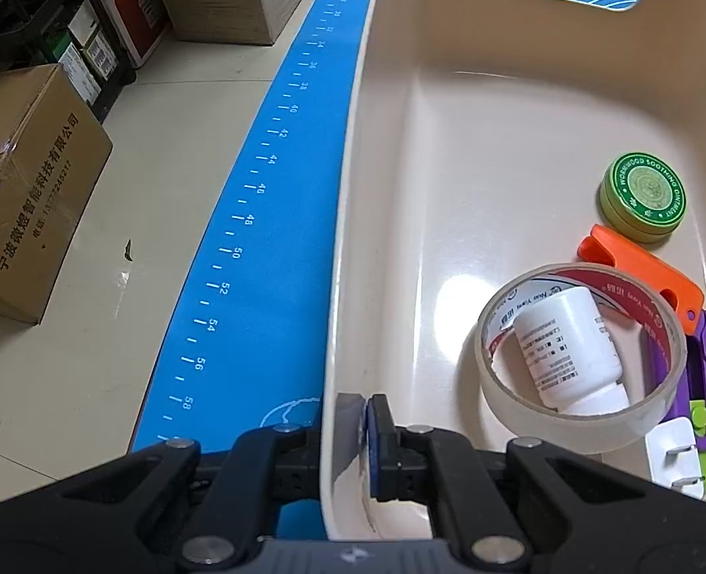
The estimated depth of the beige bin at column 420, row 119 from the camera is 10.5in.
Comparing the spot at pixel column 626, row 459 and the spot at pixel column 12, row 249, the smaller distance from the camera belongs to the spot at pixel column 626, row 459.
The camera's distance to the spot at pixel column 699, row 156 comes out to 9.5in.
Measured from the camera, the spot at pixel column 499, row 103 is 10.8in away.
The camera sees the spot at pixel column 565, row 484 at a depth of 2.8in.
